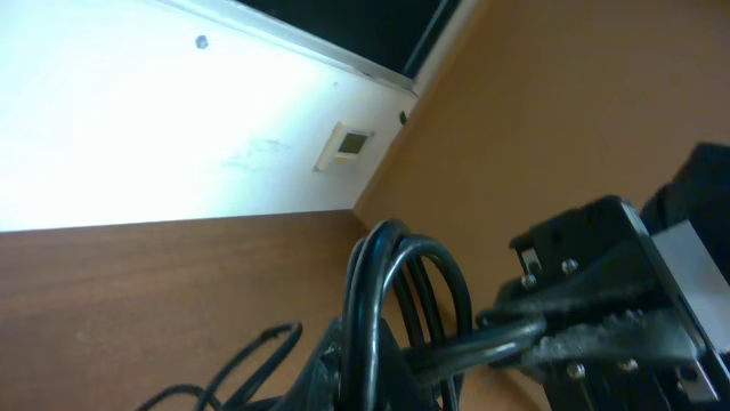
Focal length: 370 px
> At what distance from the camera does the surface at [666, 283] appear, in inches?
5.7 inches
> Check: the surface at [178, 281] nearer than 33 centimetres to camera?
No
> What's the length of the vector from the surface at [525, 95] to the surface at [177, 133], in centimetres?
70.0 centimetres
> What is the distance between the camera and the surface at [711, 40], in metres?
0.628 metres
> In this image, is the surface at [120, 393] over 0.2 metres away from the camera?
Yes
